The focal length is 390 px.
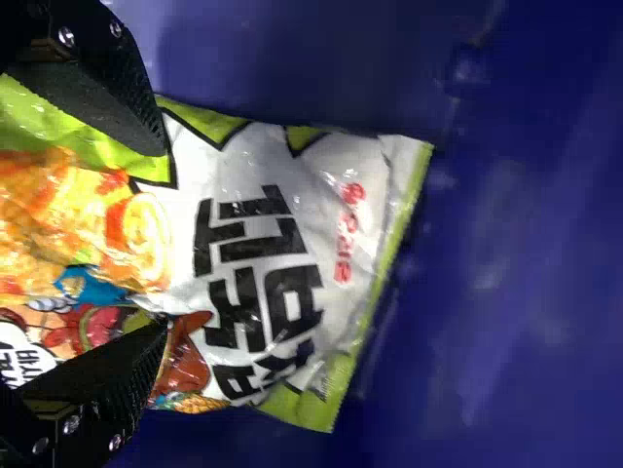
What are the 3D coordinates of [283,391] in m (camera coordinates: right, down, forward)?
(-0.017, 0.083, 0.199)

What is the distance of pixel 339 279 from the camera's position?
170 millimetres

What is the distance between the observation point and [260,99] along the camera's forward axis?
0.598 ft

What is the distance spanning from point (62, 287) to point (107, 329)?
0.03m

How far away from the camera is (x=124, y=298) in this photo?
167mm

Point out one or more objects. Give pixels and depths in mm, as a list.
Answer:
- glossy white-and-green plastic snack bag [262, 263]: 159 mm

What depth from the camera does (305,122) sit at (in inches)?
7.33

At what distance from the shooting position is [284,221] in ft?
0.52

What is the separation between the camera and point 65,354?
0.552 ft

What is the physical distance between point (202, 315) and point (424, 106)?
142mm

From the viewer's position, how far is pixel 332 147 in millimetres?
163

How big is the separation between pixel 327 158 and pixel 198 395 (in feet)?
0.40

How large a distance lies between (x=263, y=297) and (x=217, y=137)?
69 millimetres

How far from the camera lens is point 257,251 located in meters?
0.16

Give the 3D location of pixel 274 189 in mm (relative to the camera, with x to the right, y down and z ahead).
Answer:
(-17, -17, 159)
